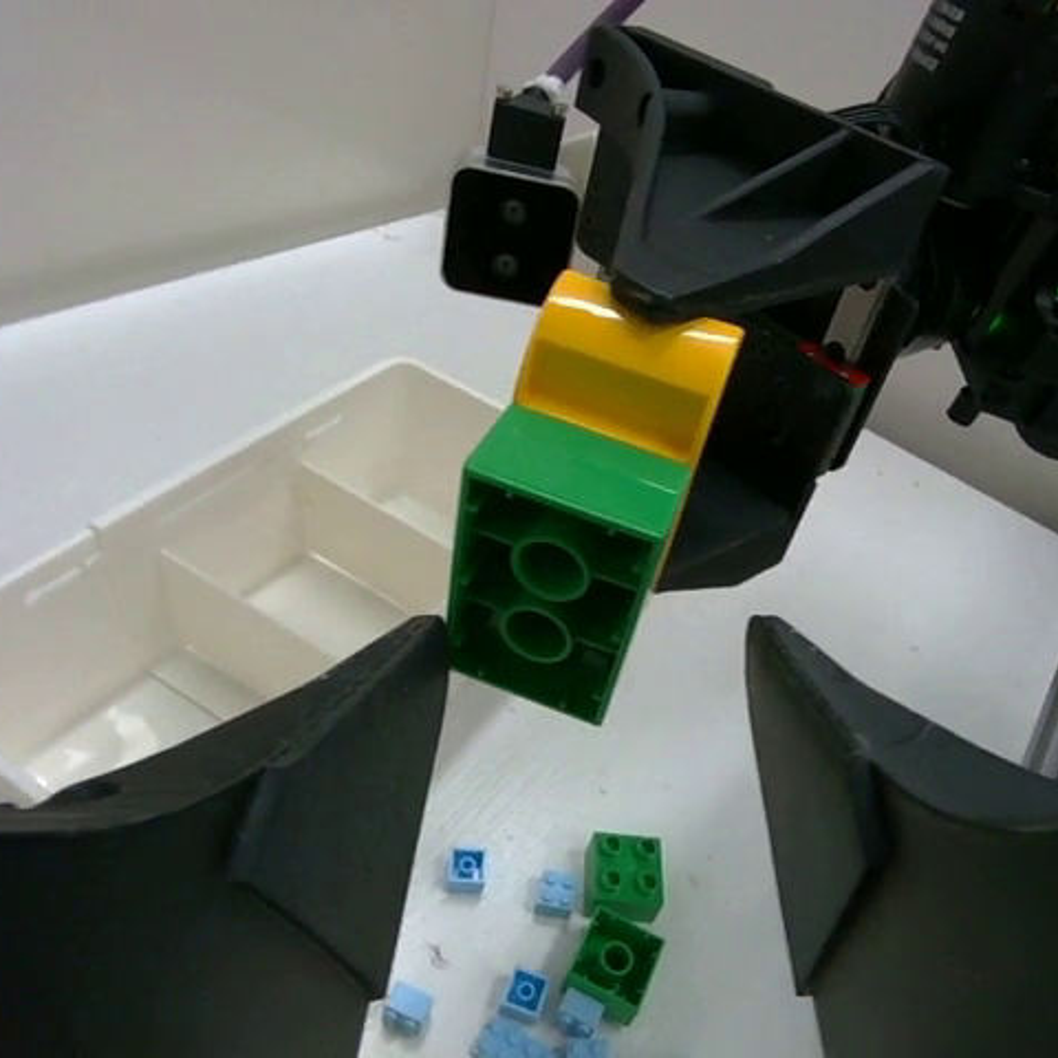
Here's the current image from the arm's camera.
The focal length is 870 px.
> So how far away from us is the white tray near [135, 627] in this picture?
In this image, the depth of the white tray near [135, 627] is roughly 39.1 cm.
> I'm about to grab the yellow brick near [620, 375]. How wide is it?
The yellow brick near [620, 375] has a width of 1.9 cm.
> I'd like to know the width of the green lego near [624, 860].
The width across the green lego near [624, 860] works out to 3.3 cm.
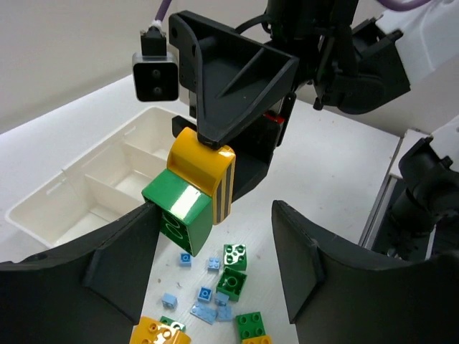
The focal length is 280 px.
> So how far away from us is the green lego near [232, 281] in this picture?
In this image, the depth of the green lego near [232, 281] is roughly 36.6 cm.
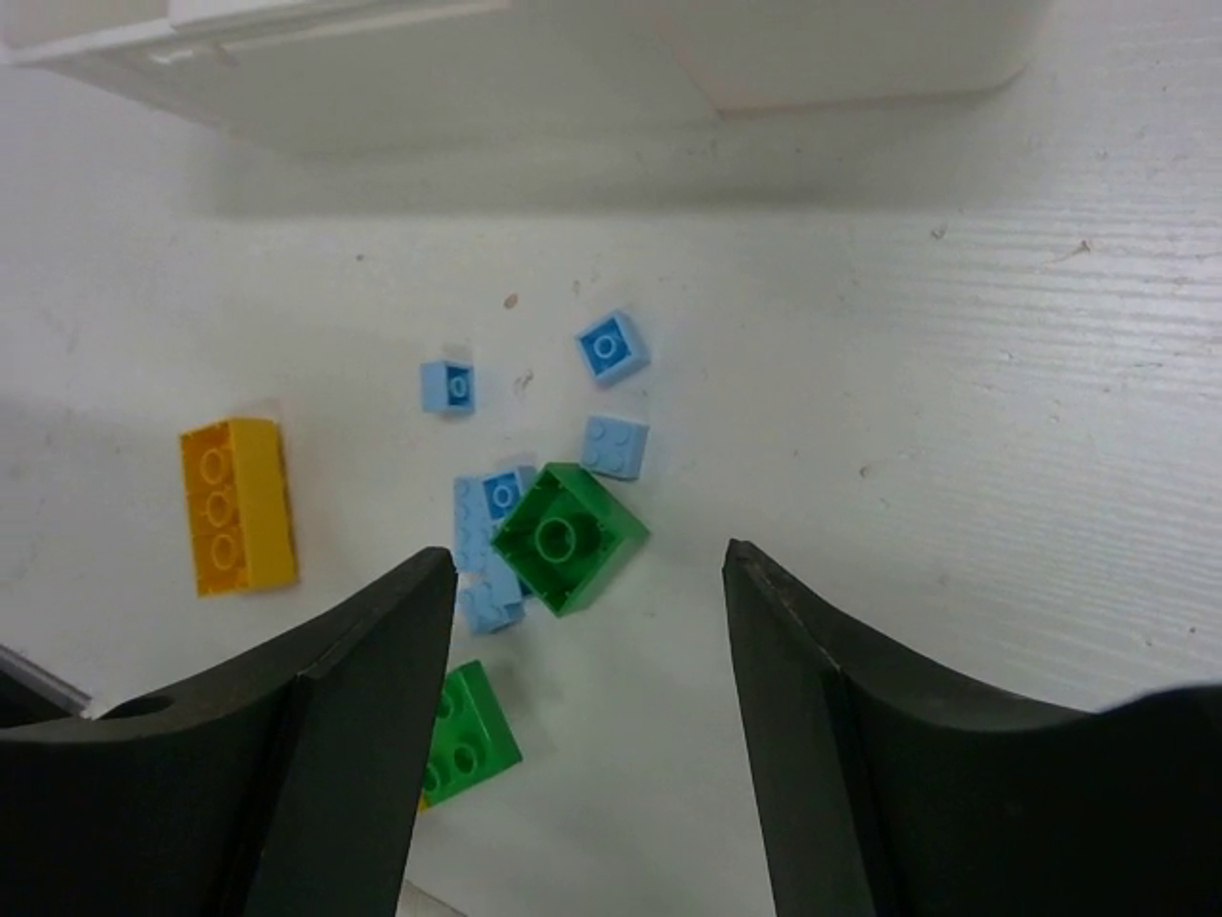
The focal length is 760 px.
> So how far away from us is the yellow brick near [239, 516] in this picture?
In this image, the depth of the yellow brick near [239, 516] is roughly 27.7 cm.
